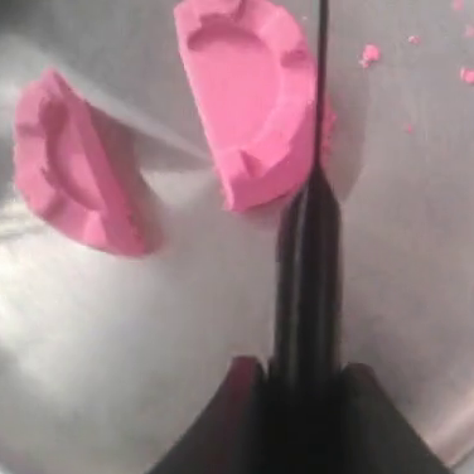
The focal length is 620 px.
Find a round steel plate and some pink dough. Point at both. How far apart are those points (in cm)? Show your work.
Round steel plate: at (68, 358), depth ~ 23.6 cm
Pink dough: at (73, 185), depth ~ 23.2 cm
Offset in the image plane ~ 6.5 cm
Depth offset = 23.6 - 23.2 = 0.4 cm
Straight-line distance = sqrt(offset in the image plane**2 + depth offset**2) = sqrt(6.5**2 + 0.4**2) = 6.5 cm
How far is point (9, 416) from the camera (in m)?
0.227
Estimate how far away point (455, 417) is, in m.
0.217
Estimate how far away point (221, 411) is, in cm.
9.8
